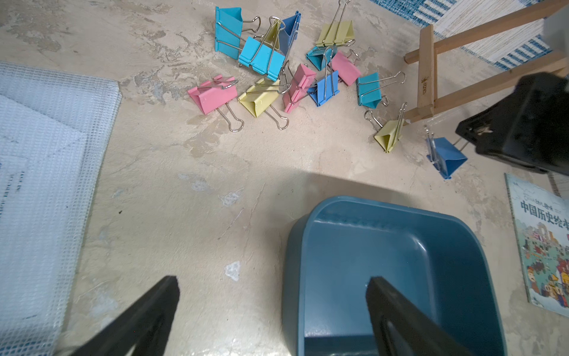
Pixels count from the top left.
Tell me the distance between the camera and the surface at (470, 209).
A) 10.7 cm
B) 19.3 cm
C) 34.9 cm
C)
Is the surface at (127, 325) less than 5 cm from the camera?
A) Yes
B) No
B)
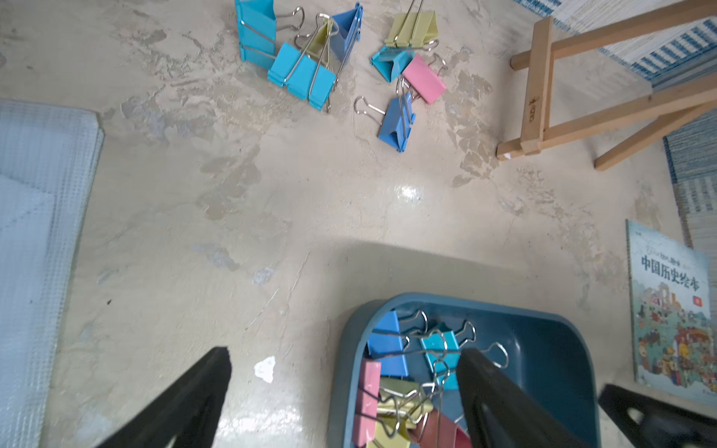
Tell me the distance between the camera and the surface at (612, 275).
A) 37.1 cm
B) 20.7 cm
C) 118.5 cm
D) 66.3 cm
A)
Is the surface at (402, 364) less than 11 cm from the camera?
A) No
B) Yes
A)
